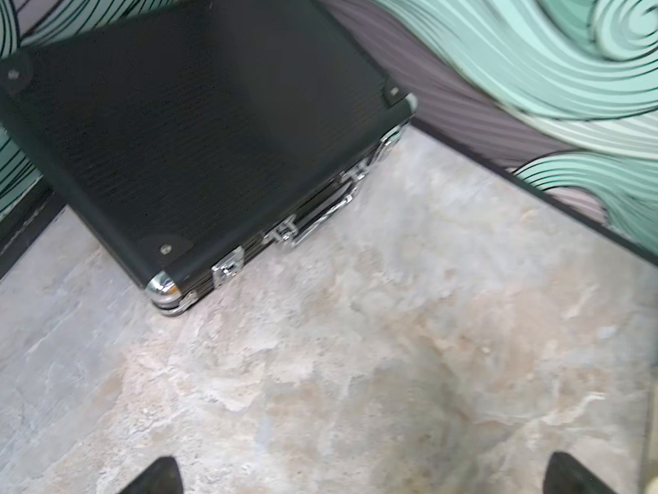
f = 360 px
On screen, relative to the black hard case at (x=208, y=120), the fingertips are lower.
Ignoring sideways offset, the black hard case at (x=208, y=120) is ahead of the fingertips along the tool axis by 0.245 m.
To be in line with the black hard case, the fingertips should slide 0.123 m to the left.
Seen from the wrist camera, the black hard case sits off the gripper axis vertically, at 0.049 m up.
